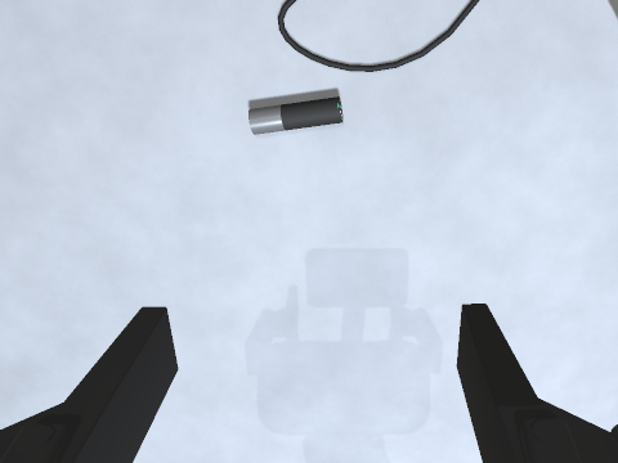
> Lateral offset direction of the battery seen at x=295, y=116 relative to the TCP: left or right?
Left.
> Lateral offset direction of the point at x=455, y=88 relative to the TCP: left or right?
Right.
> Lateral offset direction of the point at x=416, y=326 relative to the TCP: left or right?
Right.
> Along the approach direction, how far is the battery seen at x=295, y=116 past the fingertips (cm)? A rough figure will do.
27 centimeters.
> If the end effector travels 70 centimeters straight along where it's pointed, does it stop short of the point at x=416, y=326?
No.
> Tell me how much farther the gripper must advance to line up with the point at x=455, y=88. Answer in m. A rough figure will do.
0.28 meters.
